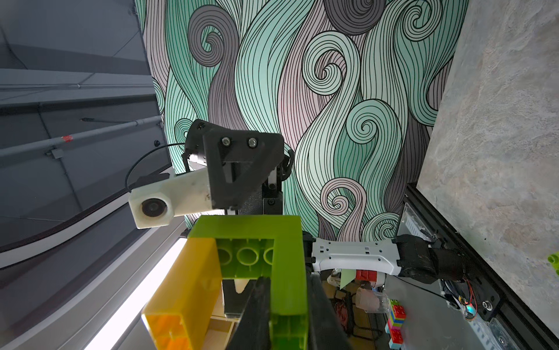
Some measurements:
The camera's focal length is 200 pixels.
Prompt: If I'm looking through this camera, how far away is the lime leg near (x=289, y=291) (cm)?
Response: 7.8

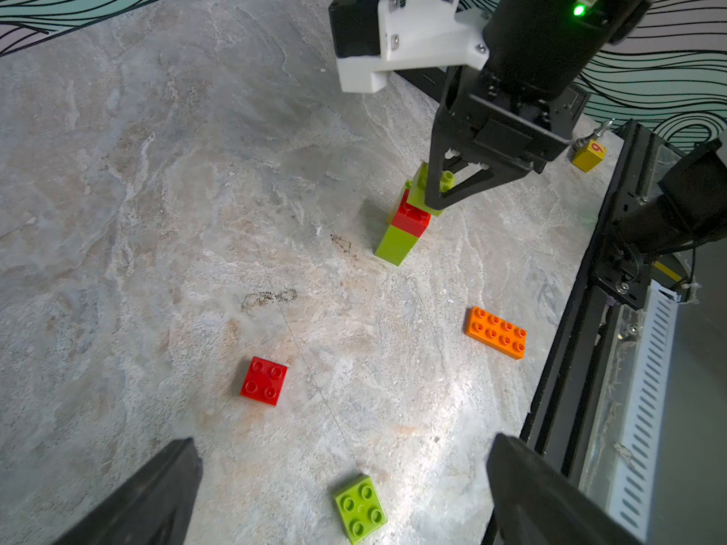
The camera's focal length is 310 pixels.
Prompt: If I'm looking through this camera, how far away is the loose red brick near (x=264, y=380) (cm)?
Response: 25.3

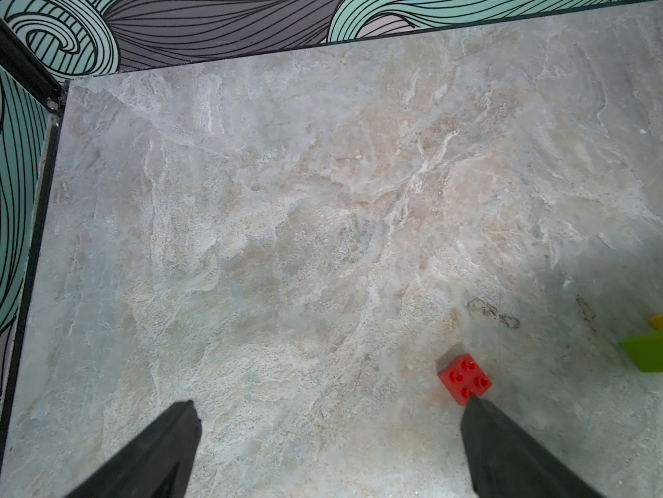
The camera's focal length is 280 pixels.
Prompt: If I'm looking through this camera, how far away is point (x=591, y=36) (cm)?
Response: 48.0

